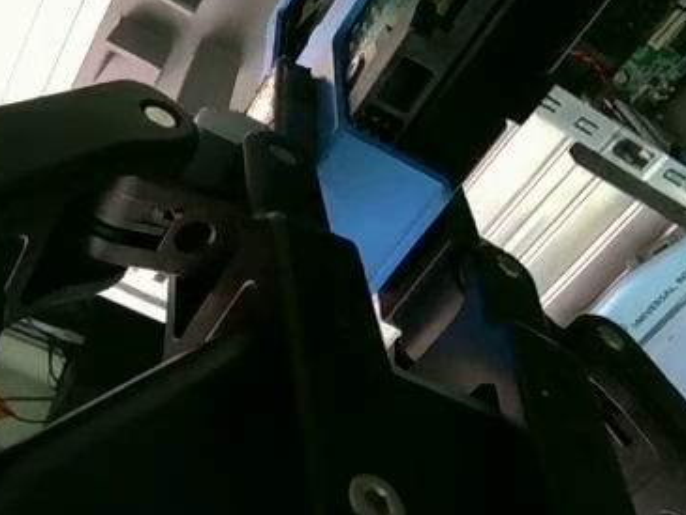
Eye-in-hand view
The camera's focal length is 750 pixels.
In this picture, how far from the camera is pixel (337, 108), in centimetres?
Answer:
13.3 centimetres.
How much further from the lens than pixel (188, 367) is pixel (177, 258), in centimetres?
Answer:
2.9 centimetres.
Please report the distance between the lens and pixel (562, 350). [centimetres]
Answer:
10.5 centimetres.
